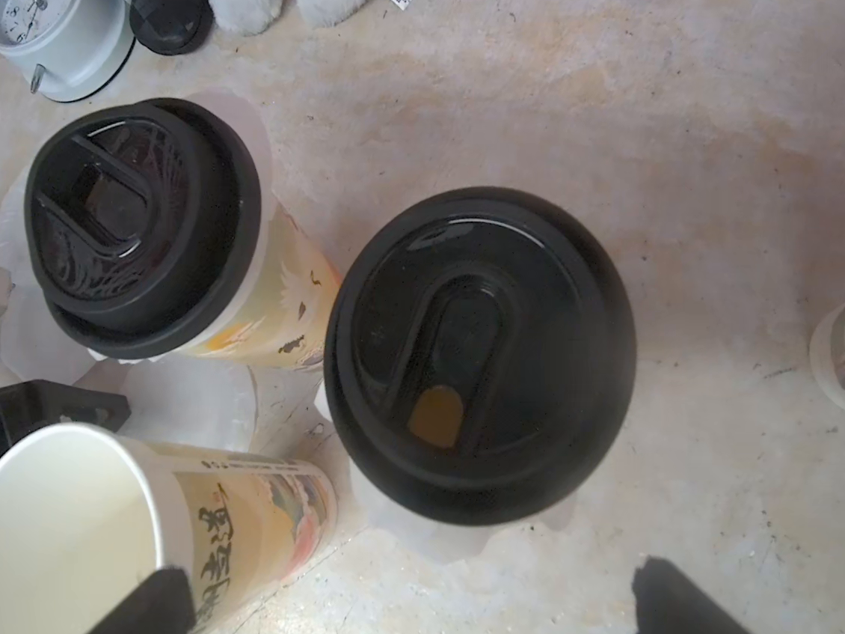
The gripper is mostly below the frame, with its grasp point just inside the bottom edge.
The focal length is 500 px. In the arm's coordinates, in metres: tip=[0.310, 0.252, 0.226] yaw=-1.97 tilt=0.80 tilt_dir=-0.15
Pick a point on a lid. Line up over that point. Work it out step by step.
Lid: at (483, 325)
Where the gripper would land: (496, 533)
Gap right in the picture ≈ 0.013 m (measured parallel to the ground, though from here the point appears left of the landing spot)
Gap up in the picture ≈ 0.059 m
Picture right, in the arm's axes = (cos(yaw), sin(yaw)) = (cos(-1.97), sin(-1.97)) = (-0.389, -0.921)
Picture up, in the arm's axes = (-sin(yaw), cos(yaw)) = (0.921, -0.389)
Move = gap right × picture right + gap up × picture up = 0.013 × (-0.389, -0.921) + 0.059 × (0.921, -0.389) = (0.049, -0.035) m
Goal = tip + move = (0.310, 0.252) + (0.049, -0.035) = (0.359, 0.217) m
Length of the move = √(0.049² + (-0.035)²) = 0.060 m
Lined up before moving (within 0.02 m)? 0.060 ≥ 0.02, so no
